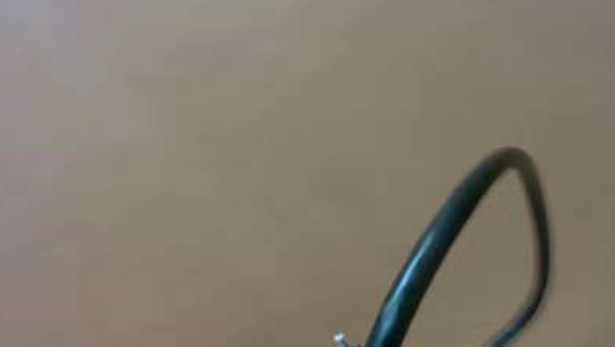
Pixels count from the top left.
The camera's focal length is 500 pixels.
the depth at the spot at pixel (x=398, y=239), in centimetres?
Along the camera's viewing axis, the spot at pixel (x=398, y=239) is 38.9 cm out.
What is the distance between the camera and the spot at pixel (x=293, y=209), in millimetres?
The distance from the camera to the spot at pixel (x=293, y=209) is 419 mm.
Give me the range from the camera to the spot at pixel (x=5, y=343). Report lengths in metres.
Relative to the camera, the spot at pixel (x=5, y=343) sits at a depth of 0.772 m.
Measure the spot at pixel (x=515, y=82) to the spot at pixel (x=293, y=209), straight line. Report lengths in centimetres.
As the crow flies, the spot at pixel (x=515, y=82) to the spot at pixel (x=293, y=209) is 20.3 cm.
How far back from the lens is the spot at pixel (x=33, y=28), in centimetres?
Relative to the camera, the spot at pixel (x=33, y=28) sits at a depth of 44.0 cm.
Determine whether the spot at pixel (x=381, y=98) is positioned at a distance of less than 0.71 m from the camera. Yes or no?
Yes
